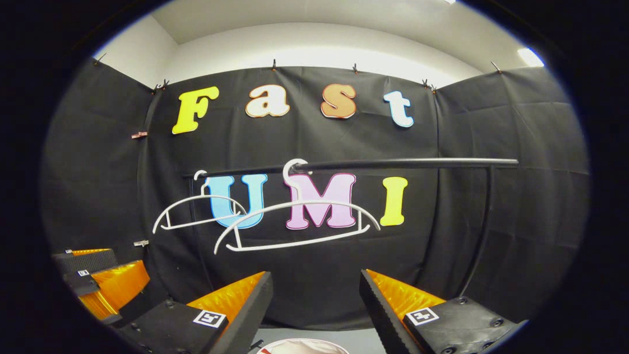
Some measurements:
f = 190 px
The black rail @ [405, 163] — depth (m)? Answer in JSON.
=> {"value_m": 0.279}
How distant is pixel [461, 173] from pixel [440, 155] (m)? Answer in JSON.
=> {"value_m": 0.237}
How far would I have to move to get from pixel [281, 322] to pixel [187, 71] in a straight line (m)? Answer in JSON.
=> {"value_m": 2.089}
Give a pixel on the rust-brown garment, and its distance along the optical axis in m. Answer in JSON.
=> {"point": null, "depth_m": null}
